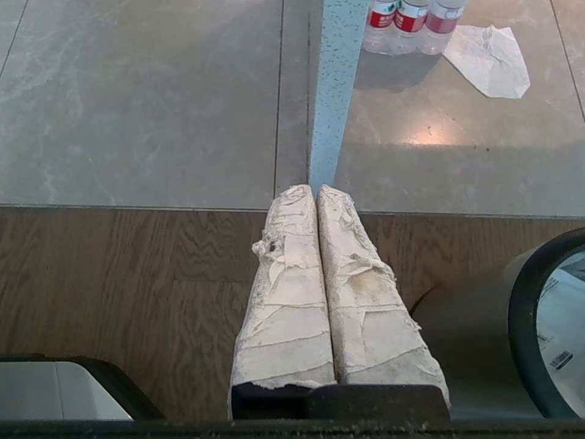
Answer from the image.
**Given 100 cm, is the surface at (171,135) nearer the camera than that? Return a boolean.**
true

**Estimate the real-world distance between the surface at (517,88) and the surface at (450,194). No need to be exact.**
30 cm

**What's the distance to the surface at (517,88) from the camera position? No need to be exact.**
83 cm

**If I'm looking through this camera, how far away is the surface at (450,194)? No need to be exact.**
73 cm

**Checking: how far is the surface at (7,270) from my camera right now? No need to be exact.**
68 cm

